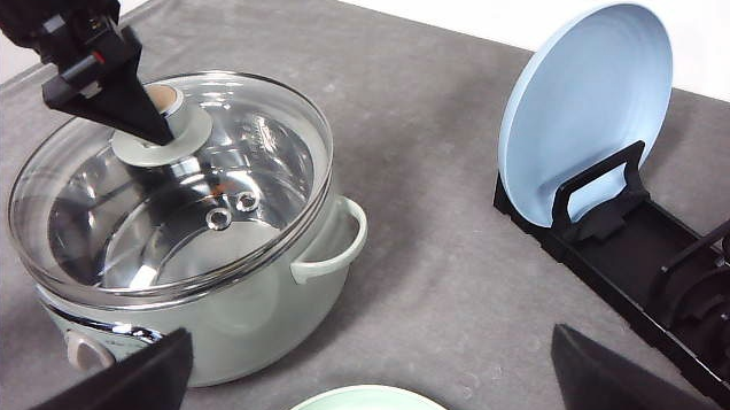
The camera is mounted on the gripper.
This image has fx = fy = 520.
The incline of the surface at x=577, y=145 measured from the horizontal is 66 deg.
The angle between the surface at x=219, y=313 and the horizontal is 85 deg.
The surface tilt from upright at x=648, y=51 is 2 deg.
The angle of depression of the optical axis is 47 deg.
